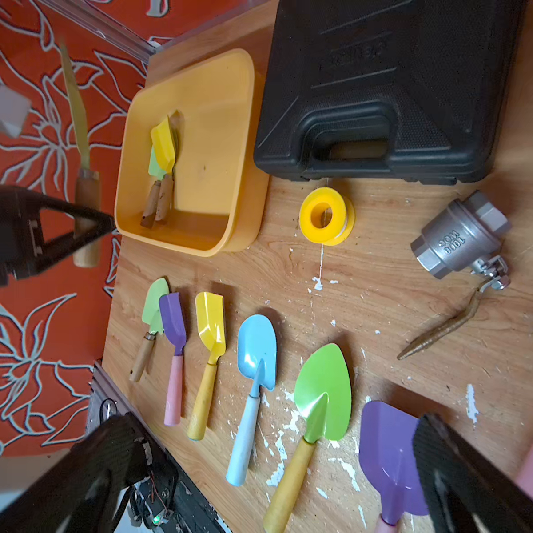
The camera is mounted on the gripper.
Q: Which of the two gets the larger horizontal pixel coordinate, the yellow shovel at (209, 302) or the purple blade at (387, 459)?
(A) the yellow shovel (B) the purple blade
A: B
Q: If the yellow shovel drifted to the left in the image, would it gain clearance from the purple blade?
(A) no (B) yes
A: B
